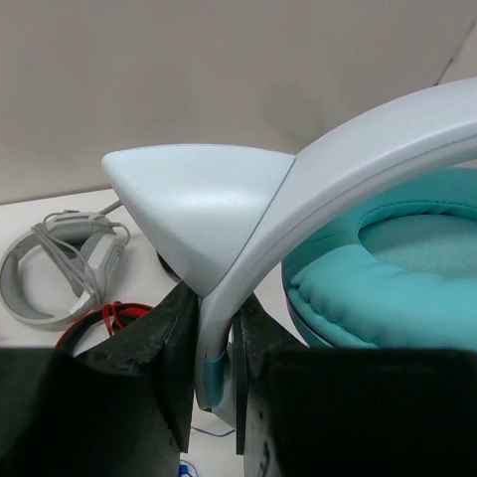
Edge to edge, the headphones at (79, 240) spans 18.0 cm.
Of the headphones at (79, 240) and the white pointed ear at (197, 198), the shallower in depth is the white pointed ear.
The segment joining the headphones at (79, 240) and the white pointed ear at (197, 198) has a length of 57.2 cm.
